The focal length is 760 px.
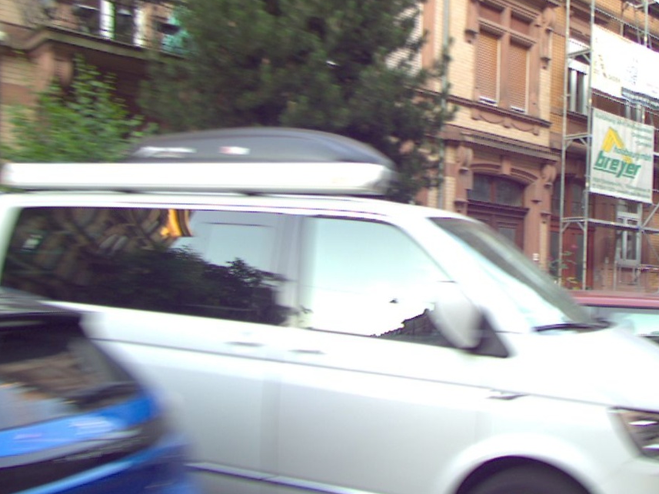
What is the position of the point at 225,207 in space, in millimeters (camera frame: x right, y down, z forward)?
(-562, -206, 4299)

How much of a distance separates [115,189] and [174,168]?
47 centimetres

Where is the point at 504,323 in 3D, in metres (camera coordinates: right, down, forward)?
(0.81, 0.34, 3.47)

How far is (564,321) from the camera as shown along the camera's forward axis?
3539mm

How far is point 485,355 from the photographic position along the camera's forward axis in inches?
138

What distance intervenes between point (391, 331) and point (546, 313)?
746 mm

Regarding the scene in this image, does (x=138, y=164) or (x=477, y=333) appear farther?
(x=138, y=164)

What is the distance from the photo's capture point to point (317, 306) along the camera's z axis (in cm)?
389

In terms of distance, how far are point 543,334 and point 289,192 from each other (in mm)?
1684

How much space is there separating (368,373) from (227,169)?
1.38m

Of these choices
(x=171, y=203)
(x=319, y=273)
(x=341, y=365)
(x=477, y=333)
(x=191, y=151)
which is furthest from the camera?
(x=191, y=151)

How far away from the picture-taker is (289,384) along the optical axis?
12.8 feet

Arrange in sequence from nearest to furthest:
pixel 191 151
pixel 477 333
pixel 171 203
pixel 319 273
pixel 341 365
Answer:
pixel 477 333, pixel 341 365, pixel 319 273, pixel 171 203, pixel 191 151

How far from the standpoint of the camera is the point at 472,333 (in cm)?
340

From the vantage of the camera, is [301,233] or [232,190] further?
[232,190]

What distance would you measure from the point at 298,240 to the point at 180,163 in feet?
2.96

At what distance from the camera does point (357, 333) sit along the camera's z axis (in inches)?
149

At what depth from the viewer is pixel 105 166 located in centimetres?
469

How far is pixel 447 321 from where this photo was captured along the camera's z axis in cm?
342

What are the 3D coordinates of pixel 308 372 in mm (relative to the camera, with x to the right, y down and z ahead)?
(-101, 616, 3863)

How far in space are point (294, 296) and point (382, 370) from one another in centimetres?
62

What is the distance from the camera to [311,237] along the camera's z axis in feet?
13.0

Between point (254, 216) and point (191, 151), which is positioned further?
point (191, 151)
